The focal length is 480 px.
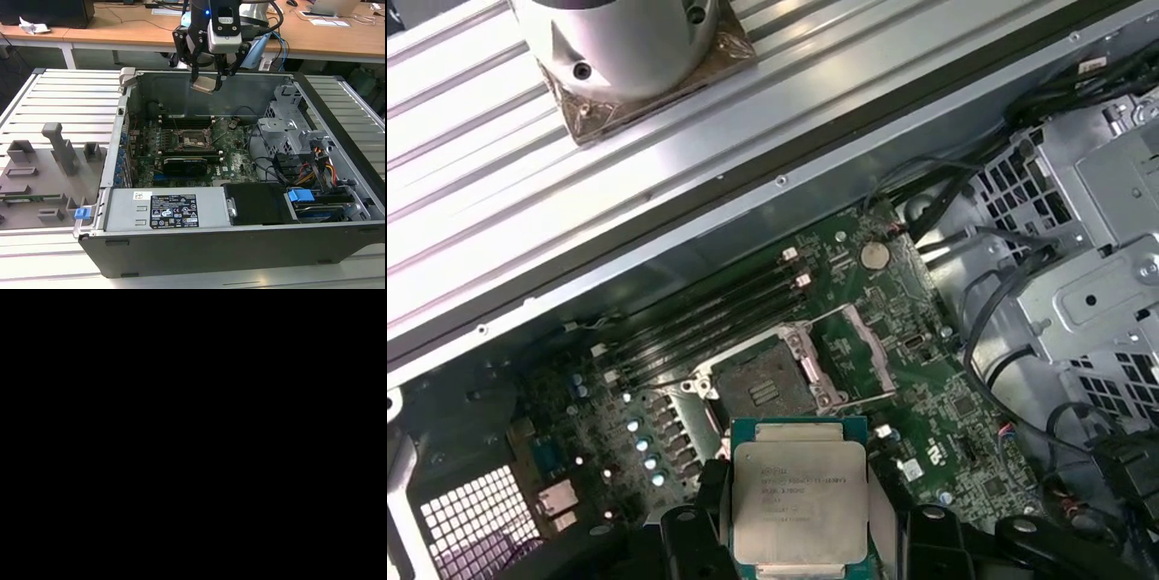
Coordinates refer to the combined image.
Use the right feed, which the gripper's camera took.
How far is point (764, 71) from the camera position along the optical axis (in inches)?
14.86

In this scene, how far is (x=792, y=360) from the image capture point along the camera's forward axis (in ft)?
1.100

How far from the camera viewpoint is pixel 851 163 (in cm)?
20.7

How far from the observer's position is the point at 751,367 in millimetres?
337

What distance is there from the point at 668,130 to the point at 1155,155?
1.046ft

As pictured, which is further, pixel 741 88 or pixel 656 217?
pixel 741 88

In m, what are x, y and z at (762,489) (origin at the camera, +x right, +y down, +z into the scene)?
(-0.002, 0.061, 0.150)

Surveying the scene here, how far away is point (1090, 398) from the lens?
33.7 centimetres

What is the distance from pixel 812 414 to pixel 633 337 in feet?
0.452

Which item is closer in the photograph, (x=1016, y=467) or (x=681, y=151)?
(x=1016, y=467)

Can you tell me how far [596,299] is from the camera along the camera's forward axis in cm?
27.5

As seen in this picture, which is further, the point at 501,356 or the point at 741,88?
the point at 741,88

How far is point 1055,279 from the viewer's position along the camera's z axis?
25.9 centimetres

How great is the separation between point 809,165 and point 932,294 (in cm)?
18.1

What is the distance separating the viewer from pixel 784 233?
341 mm

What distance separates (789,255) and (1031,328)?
0.153m

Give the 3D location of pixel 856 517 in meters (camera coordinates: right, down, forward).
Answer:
(0.027, 0.070, 0.150)

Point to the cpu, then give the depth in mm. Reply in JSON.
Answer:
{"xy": [797, 500], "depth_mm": 150}
